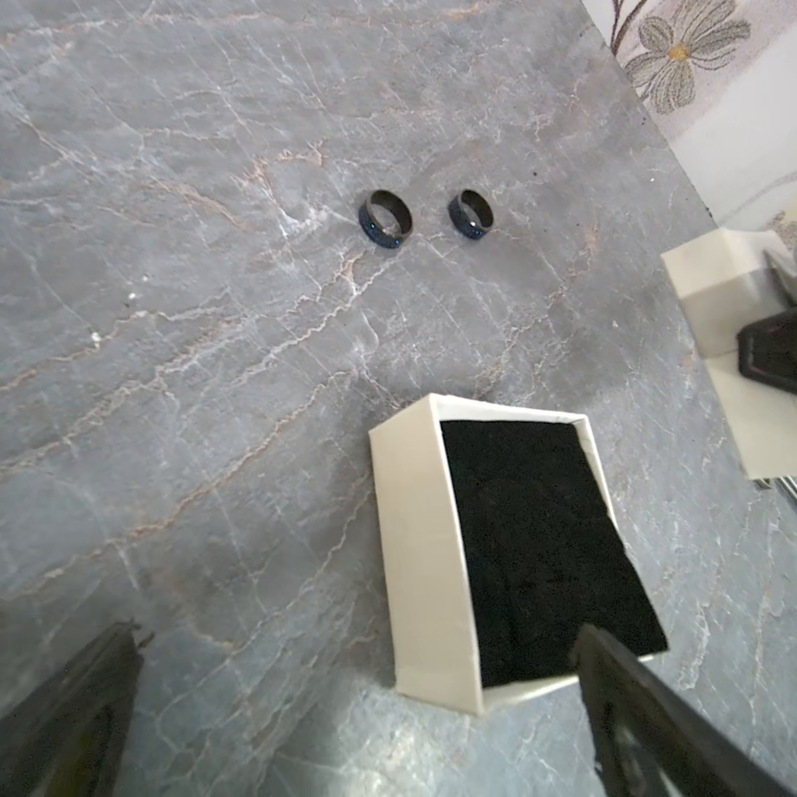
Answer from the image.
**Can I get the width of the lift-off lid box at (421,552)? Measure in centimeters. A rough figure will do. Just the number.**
7

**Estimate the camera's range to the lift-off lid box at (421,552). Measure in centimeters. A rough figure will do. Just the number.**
12

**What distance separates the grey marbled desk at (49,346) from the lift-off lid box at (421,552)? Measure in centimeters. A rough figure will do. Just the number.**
11

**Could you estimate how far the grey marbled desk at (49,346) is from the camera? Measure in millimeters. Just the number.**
111

